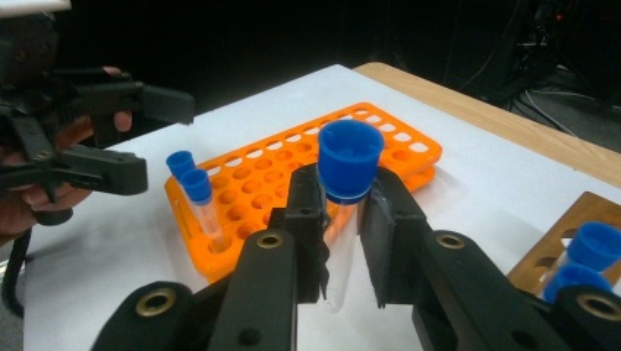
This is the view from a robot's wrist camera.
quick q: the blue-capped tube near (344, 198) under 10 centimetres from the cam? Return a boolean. True
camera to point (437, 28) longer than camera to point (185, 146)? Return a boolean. True
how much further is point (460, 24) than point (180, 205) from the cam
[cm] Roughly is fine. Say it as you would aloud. One hundred six centimetres
